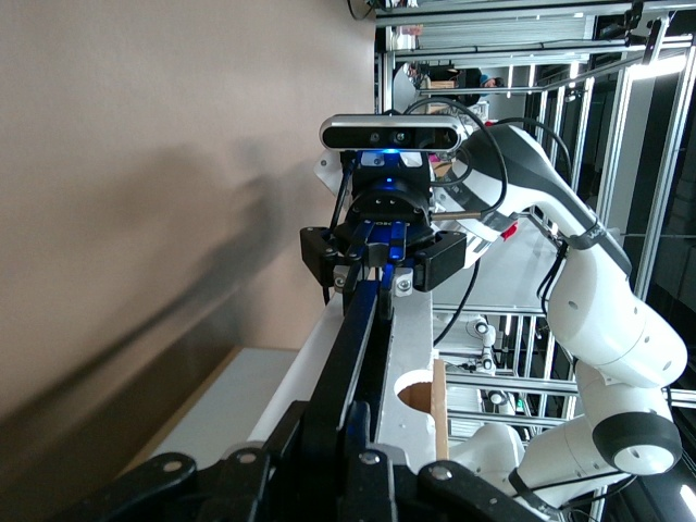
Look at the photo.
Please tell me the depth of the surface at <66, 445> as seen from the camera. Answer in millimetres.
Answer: 228
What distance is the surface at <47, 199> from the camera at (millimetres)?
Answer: 212
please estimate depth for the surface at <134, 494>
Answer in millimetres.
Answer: 100
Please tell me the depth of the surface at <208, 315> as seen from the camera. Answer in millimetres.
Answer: 373
